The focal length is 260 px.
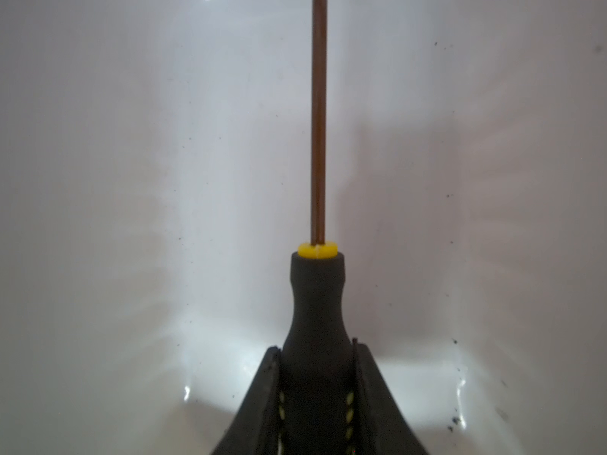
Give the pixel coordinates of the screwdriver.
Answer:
[318, 298]

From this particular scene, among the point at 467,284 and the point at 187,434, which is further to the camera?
the point at 187,434

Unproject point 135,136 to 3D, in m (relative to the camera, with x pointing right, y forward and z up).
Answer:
(-0.079, 0.122, 0.040)

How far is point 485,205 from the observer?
10.0 centimetres

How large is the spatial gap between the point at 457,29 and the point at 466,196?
62mm

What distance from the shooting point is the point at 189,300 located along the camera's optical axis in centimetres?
12.4

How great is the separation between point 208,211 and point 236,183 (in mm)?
18

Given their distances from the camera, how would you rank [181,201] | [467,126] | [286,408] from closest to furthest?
[286,408]
[467,126]
[181,201]

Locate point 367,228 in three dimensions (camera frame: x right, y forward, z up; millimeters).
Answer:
(29, 112, 0)

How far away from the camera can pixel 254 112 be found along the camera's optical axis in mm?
115

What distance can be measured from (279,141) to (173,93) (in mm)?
54

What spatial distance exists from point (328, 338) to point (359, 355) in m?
0.01

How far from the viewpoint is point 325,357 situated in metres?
0.08

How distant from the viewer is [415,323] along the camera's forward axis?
112 millimetres

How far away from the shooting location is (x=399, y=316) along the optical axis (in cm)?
11.3

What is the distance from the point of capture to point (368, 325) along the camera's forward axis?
0.380ft

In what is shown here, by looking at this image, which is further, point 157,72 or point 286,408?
point 157,72

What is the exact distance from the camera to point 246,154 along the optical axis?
0.12 metres
